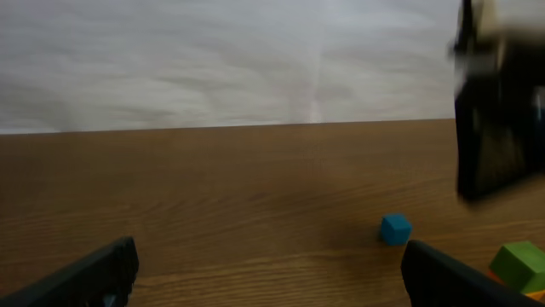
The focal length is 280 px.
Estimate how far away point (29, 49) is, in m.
0.494
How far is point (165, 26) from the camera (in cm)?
52.4
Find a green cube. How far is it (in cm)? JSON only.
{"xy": [519, 261], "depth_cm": 20.9}
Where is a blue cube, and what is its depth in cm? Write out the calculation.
Position in the image: (394, 229)
Endpoints: (395, 213), (395, 245)
Span in pixels = 245 - 213 = 32 px
Actual span: about 3.9 cm
Depth = focal length * actual span / span in pixels = 280 * 3.9 / 32 = 34.1 cm
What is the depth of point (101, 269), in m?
0.080
